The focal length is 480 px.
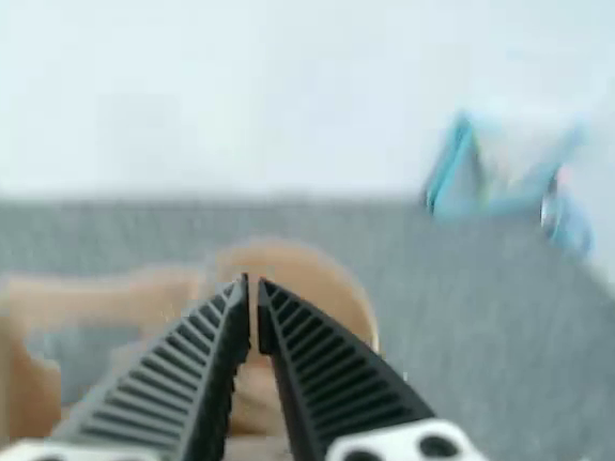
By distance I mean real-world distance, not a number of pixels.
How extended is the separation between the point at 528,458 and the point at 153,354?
1.307 feet

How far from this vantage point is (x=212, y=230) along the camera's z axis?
0.460m

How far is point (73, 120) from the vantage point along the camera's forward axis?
0.377m

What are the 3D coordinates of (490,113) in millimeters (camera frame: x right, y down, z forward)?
(215, -137, 575)

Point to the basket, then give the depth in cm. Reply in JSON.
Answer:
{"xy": [24, 328], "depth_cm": 18.7}

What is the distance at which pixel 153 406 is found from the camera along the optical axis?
0.279 feet

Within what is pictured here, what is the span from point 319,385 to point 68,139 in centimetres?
36.8

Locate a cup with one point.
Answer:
(311, 280)

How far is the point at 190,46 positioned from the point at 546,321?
45.6 centimetres

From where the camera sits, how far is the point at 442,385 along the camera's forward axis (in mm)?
419

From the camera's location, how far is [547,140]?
0.643 metres

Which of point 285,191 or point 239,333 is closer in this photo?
point 239,333

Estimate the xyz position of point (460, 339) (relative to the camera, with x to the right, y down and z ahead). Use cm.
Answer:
(14.7, 10.5, 46.8)

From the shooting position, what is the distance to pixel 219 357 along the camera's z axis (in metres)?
0.101

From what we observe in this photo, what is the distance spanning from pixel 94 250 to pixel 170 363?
33.5cm

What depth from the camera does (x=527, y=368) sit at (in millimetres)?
472

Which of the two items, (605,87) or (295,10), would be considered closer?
(295,10)

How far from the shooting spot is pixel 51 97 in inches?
14.11

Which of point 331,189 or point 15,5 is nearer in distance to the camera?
point 15,5
